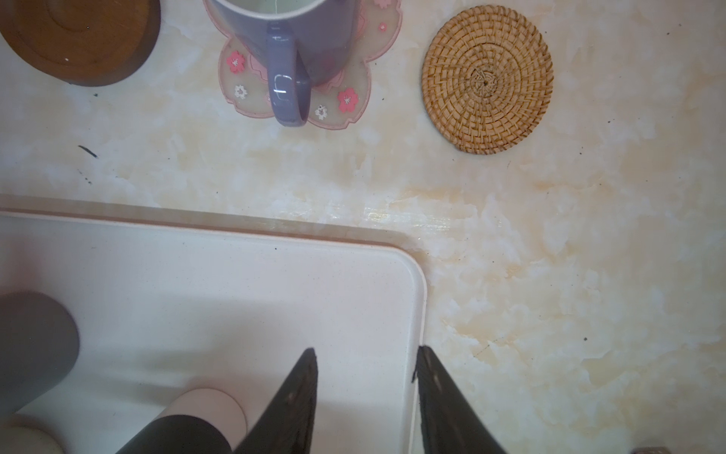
i need the depth for the point at [246, 222]
No need to be exact. Write numbers in words.
Twenty-one centimetres.
Distance of the point at [662, 89] from the lens? No need to be exact. Write numbers in words.
Twenty-two centimetres.
How far are the point at [362, 287] and the point at [496, 239] from each other? No need to be exact. Write numbers in words.
Twelve centimetres.
What's the camera's distance to the point at [346, 355]? No need to be exact. Write numbers in words.
Twenty-two centimetres.
How far into the scene is the point at [141, 272], counting from the camera? No need to be exact. Write numbers in words.
Twenty centimetres.
